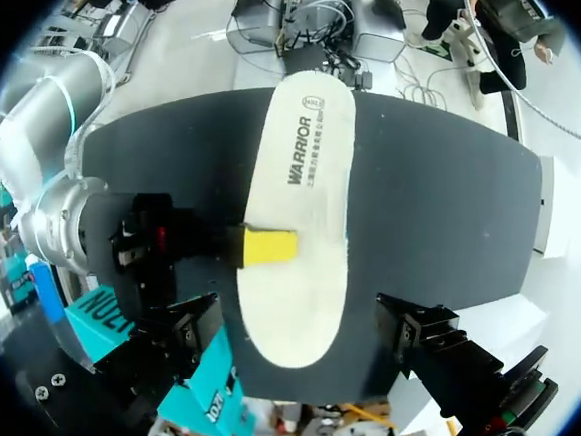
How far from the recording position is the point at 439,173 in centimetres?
27.4

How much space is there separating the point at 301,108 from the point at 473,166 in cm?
33.6

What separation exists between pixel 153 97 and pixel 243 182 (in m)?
1.283

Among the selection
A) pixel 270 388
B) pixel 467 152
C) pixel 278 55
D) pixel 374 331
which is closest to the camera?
pixel 467 152

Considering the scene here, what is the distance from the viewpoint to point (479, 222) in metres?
0.277

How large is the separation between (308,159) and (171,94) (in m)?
1.316

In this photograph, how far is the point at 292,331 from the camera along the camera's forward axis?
0.156 m

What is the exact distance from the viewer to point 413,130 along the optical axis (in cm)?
26.7

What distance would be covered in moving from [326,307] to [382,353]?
32.5 centimetres

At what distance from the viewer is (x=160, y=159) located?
1.024 ft

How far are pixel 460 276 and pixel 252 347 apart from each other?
0.434 m

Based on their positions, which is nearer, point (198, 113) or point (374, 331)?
point (198, 113)

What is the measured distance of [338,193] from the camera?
147mm

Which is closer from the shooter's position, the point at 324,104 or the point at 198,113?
the point at 324,104

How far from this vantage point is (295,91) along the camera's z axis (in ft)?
0.466

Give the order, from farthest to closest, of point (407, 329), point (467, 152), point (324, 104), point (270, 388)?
point (270, 388), point (467, 152), point (324, 104), point (407, 329)

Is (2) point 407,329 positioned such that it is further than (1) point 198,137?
No

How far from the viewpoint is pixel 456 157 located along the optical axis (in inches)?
10.44

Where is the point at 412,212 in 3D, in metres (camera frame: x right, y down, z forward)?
(0.188, -0.009, 0.290)

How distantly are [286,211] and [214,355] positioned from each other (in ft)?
1.030

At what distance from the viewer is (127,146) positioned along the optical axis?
31.5cm

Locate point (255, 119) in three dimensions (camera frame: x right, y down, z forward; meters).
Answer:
(-0.052, -0.145, 0.287)

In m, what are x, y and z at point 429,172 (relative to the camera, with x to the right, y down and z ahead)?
(0.216, -0.073, 0.276)
